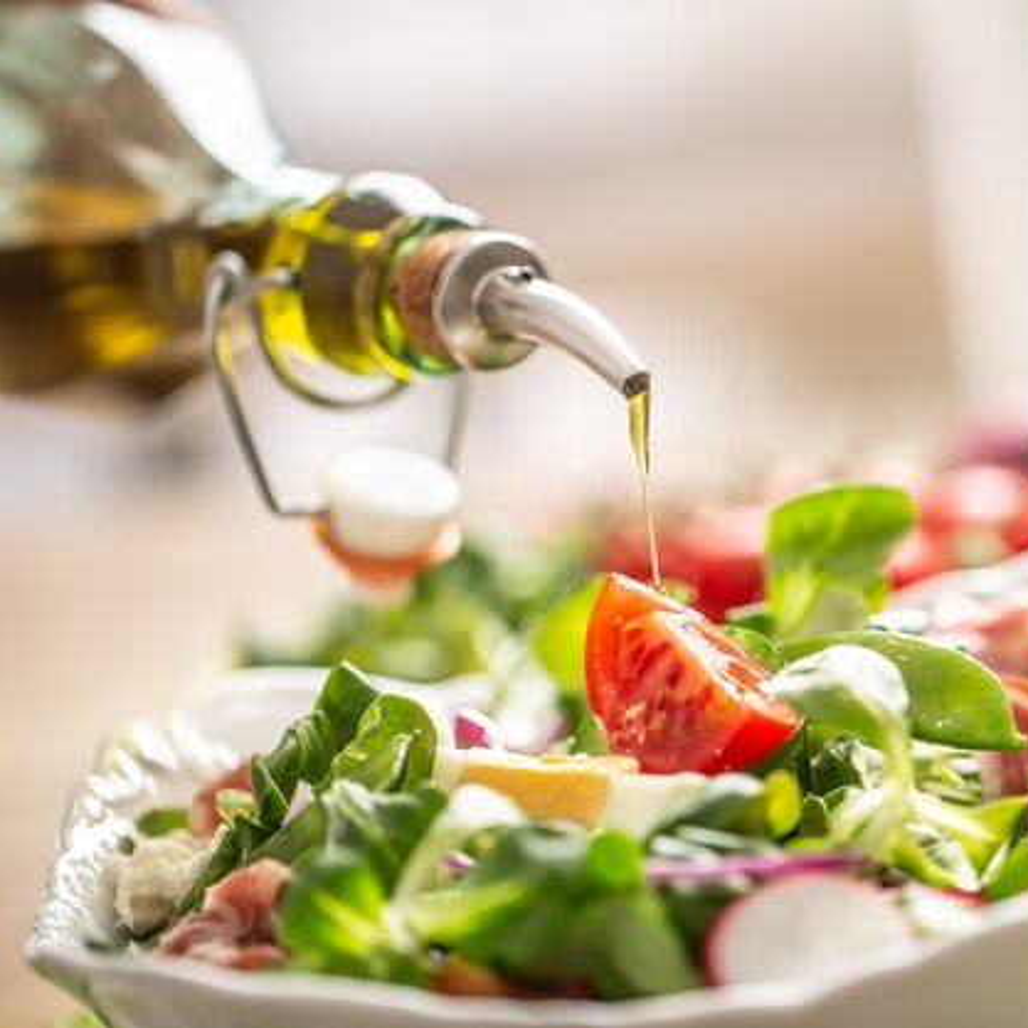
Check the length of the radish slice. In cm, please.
~3.1 cm

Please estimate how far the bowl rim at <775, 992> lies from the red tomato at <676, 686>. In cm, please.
~9.2 cm

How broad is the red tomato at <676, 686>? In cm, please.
~2.8 cm

